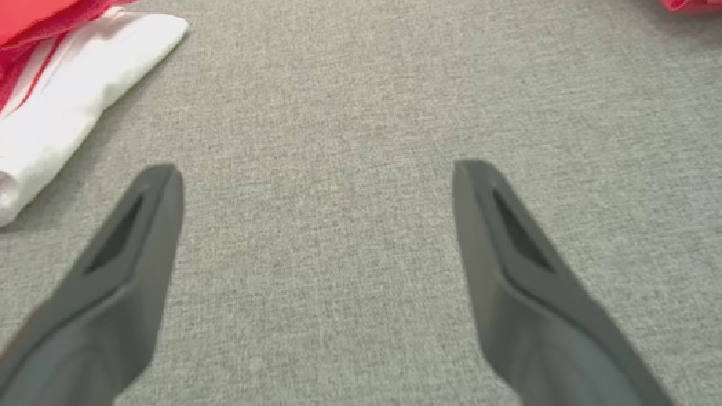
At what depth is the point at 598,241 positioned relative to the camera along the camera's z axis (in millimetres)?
225

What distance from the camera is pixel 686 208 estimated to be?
0.755 ft

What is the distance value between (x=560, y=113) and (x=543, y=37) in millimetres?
49

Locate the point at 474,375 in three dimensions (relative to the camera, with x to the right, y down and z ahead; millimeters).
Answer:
(31, 48, 202)

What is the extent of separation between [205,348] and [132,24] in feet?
0.602

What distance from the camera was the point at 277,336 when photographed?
0.214 m

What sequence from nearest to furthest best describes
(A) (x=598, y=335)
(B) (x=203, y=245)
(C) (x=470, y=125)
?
1. (A) (x=598, y=335)
2. (B) (x=203, y=245)
3. (C) (x=470, y=125)

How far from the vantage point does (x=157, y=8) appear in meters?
0.356

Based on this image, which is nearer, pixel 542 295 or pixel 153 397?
pixel 542 295

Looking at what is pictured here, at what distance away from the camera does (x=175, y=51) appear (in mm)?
319

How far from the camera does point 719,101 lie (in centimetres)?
25.8

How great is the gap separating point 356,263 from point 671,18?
0.178 m

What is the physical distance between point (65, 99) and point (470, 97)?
16.4cm

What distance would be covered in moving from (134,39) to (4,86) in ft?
0.221

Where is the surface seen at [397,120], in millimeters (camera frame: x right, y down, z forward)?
(14, -32, 267)

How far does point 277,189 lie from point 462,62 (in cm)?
9.8

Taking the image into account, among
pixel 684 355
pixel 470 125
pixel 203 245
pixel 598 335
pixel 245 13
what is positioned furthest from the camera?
pixel 245 13

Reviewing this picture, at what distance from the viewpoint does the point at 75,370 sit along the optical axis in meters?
0.073

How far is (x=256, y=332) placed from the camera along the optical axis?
0.706ft

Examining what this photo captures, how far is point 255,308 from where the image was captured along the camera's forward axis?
0.721 feet

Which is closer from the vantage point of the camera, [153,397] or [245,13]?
[153,397]

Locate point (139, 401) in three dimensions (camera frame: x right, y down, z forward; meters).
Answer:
(-0.066, 0.059, 0.205)

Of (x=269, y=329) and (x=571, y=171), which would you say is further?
(x=571, y=171)
